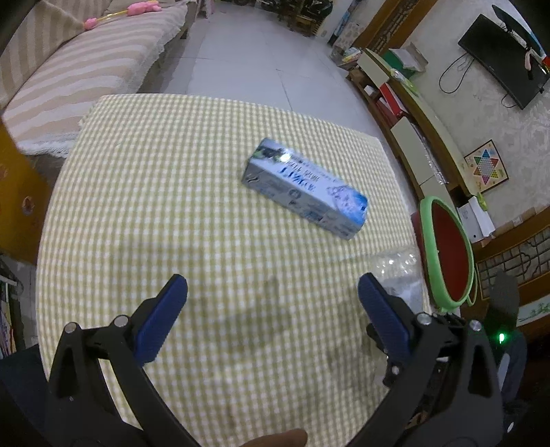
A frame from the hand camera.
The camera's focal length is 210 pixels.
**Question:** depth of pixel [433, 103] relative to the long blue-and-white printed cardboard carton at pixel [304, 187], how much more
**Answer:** 98.4 cm

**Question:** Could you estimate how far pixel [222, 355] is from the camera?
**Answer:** 15.1 cm

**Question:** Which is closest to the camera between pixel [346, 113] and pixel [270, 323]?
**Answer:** pixel [270, 323]

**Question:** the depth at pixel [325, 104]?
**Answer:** 124.5 cm

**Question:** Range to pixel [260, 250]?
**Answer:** 20.6 cm

